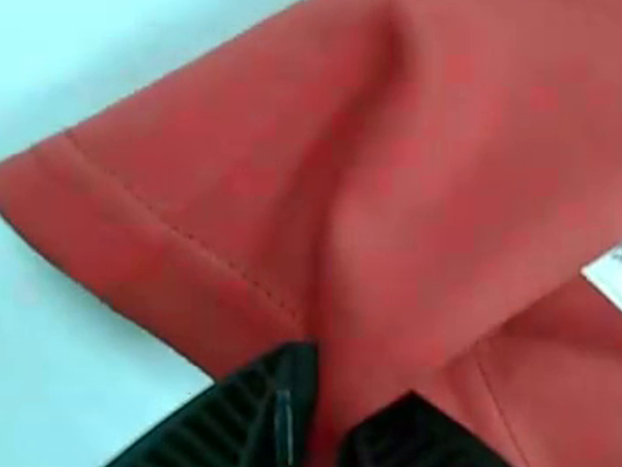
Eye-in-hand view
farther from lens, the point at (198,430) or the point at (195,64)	The point at (195,64)
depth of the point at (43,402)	17.9 cm
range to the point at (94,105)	15.1 cm
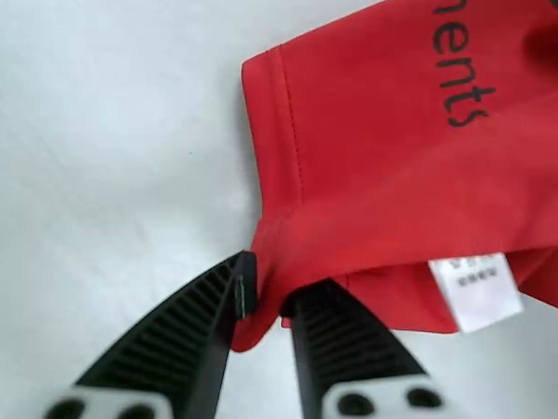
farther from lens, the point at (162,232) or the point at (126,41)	The point at (162,232)
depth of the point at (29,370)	23.8 cm
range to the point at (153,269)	21.3 cm
